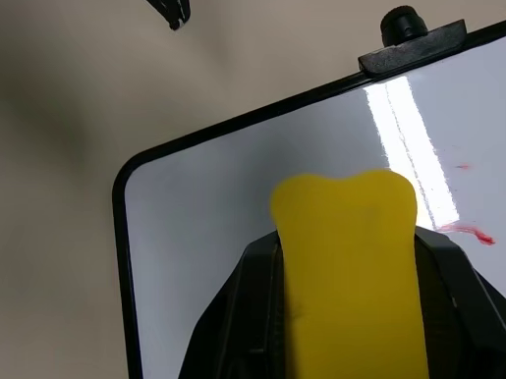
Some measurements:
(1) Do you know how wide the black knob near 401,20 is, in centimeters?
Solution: 1.3 cm
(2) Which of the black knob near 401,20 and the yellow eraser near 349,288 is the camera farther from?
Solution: The black knob
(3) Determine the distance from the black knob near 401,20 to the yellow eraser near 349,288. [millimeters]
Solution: 86 mm
